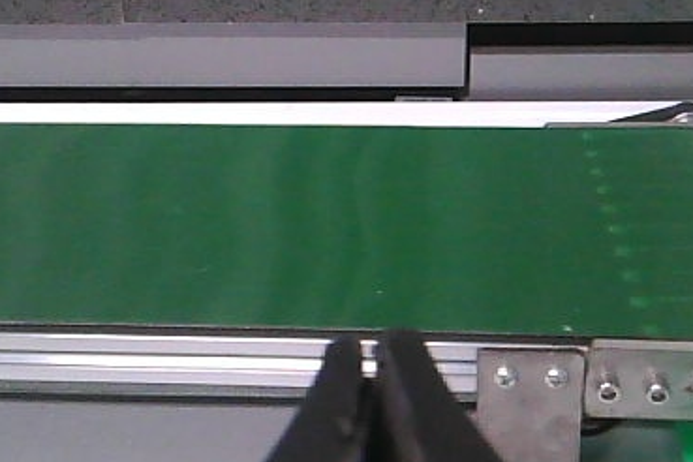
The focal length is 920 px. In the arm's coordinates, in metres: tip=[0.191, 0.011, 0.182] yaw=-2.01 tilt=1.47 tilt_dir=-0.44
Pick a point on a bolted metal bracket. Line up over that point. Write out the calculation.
Bolted metal bracket: pixel (528, 387)
Going straight down, the gripper lands: below the image
Error right in the image ≈ 0.046 m
Error up in the image ≈ 0.140 m
Image right, in the arm's axes = (cos(yaw), sin(yaw)) = (cos(-2.01), sin(-2.01)) = (-0.425, -0.905)
Image up, in the arm's axes = (-sin(yaw), cos(yaw)) = (0.905, -0.425)
Move = error right × image right + error up × image up = 0.046 × (-0.425, -0.905) + 0.140 × (0.905, -0.425) = (0.107, -0.101) m
Target = tip + move = (0.191, 0.011) + (0.107, -0.101) = (0.298, -0.090) m
Distance to move = √(0.107² + (-0.101)²) = 0.147 m
Lined up before moving (within 0.02 m)? 0.147 ≥ 0.02, so no
